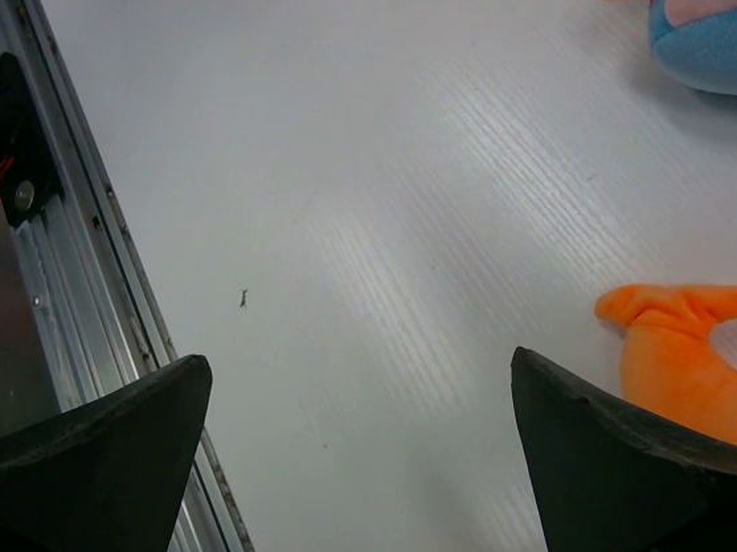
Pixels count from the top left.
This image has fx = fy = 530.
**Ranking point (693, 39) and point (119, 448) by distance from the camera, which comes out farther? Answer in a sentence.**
The more distant is point (693, 39).

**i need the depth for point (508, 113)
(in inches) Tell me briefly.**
Depth: 11.4 inches.

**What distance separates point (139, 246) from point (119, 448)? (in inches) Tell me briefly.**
Around 13.9 inches, point to point.

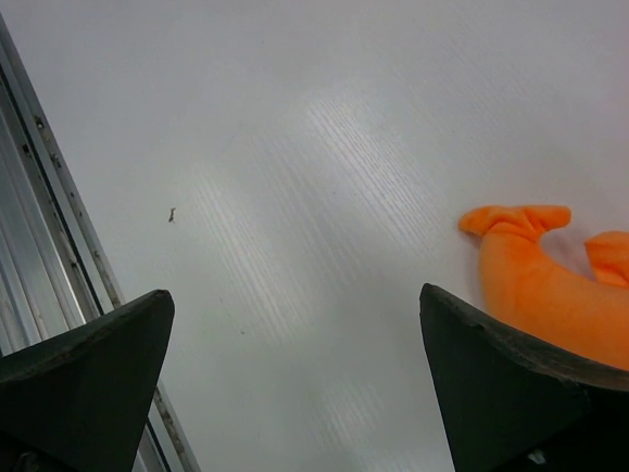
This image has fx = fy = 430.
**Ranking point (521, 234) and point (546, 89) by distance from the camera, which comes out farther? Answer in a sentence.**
The more distant is point (546, 89).

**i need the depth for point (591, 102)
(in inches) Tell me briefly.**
Depth: 11.0 inches.

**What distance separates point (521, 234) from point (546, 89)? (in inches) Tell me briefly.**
Around 4.5 inches, point to point.

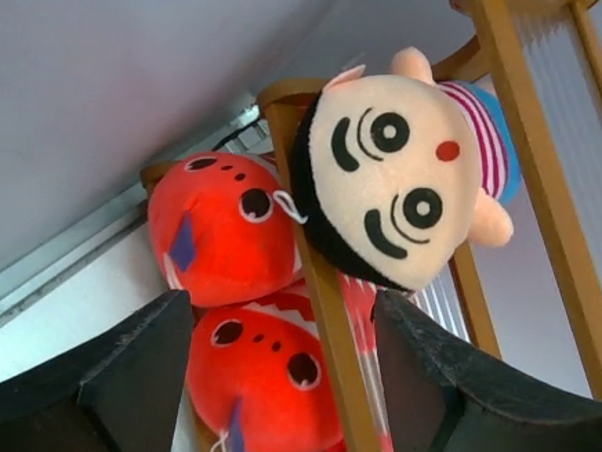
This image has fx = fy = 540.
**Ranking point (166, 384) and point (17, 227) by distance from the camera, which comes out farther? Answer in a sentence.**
The more distant is point (17, 227).

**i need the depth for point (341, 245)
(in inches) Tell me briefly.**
Depth: 11.5 inches.

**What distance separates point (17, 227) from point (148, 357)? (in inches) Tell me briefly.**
Around 10.2 inches, point to point.

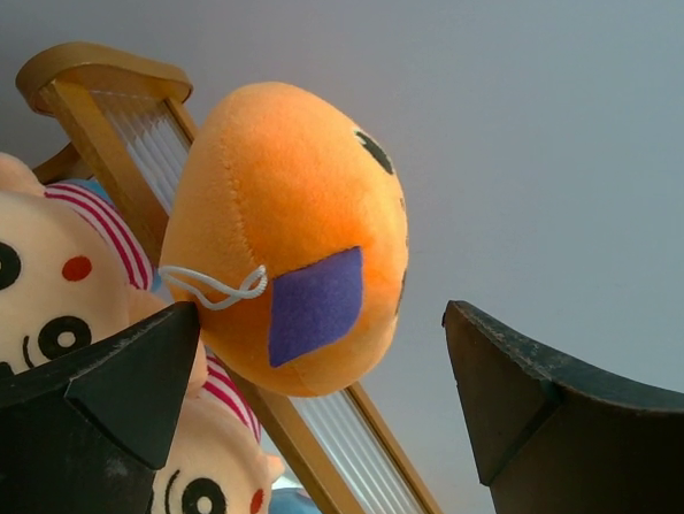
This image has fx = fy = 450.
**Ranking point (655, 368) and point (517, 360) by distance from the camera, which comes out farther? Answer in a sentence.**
The more distant is point (655, 368).

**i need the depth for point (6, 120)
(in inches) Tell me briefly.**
Depth: 11.9 inches.

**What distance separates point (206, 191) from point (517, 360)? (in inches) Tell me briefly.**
Around 3.8 inches, point to point.

